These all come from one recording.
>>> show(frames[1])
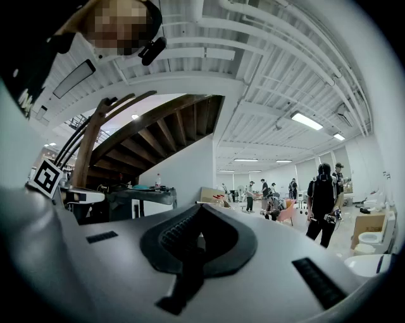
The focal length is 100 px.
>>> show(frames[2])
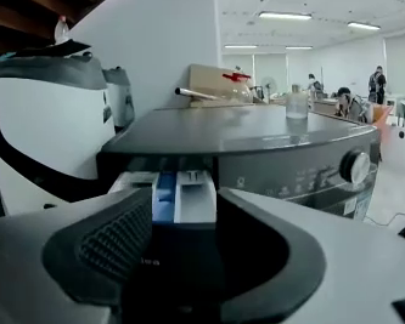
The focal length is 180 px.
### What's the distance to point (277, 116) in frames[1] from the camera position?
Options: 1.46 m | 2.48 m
1.46 m

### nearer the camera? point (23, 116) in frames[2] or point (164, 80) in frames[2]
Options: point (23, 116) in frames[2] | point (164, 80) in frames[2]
point (23, 116) in frames[2]

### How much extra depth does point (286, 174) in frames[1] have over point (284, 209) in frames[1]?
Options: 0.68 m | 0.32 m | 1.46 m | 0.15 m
1.46 m

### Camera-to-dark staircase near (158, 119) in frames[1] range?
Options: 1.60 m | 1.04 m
1.04 m

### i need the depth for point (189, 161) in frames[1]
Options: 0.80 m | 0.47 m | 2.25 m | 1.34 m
2.25 m

